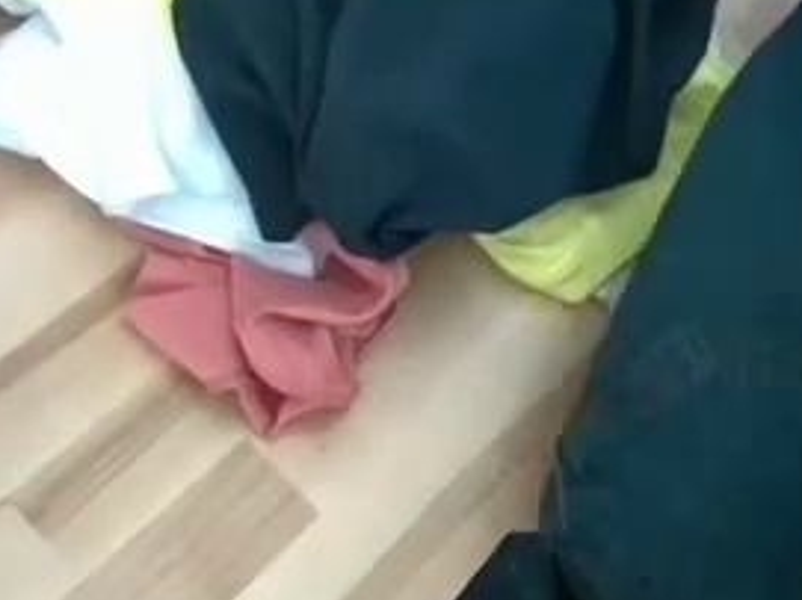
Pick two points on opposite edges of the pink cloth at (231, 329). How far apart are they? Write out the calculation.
Real span ≈ 9.3 cm
Edges: (137, 329), (380, 329)
Apparent span = 380 - 137 = 243 px
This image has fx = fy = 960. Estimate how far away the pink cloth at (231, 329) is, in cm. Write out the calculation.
Depth = focal length · real span / apparent span = 960 · 9.3 / 243 = 36.7 cm
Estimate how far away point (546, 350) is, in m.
0.422
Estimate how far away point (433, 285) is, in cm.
41.6
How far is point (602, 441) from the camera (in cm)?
31.8
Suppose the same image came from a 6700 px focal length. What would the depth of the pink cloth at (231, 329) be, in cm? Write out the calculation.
Depth = focal length · real span / apparent span = 6700 · 9.3 / 243 = 256.4 cm
